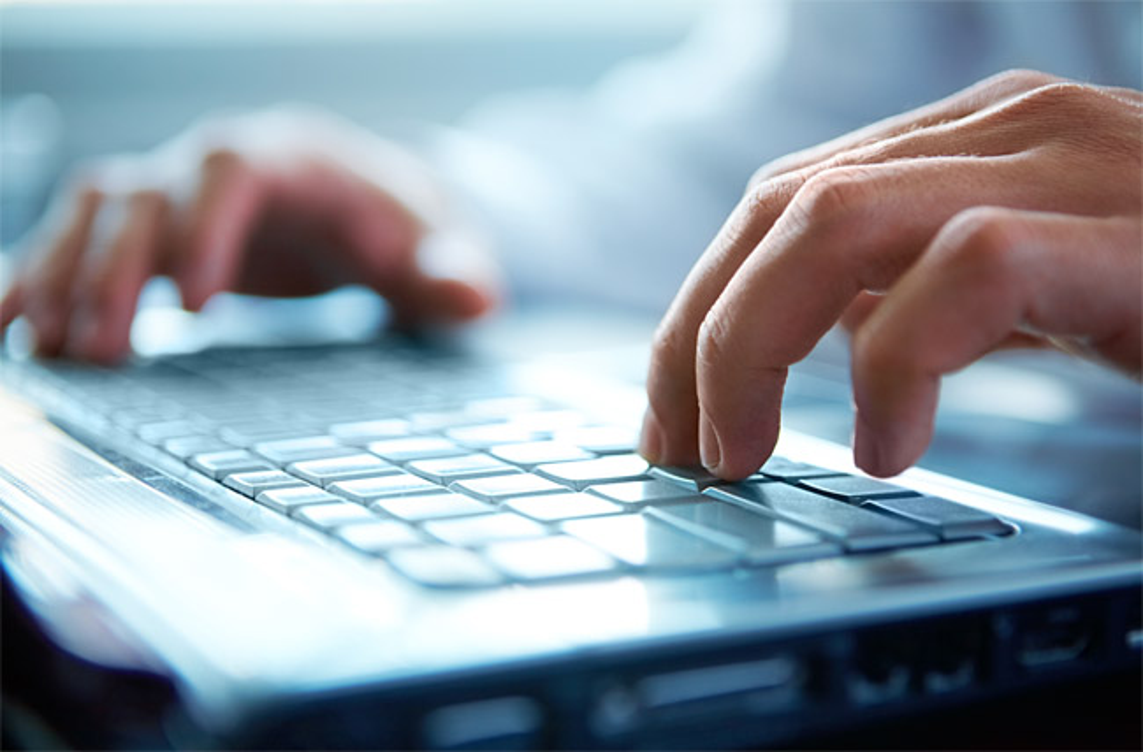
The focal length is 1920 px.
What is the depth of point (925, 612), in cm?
30.1
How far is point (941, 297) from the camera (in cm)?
33.4
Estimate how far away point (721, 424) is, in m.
0.37
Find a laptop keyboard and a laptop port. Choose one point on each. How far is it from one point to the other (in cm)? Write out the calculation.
Laptop keyboard: at (487, 473), depth ≈ 38.4 cm
Laptop port: at (702, 694), depth ≈ 28.7 cm
Offset in the image plane ≈ 4.6 cm
Depth offset = 38.4 - 28.7 = 9.7 cm
Distance = sqrt(offset in the image plane^2 + depth offset^2) = sqrt(4.6^2 + 9.7^2) = 10.7 cm
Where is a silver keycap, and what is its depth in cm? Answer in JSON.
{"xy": [825, 515], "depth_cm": 35.1}
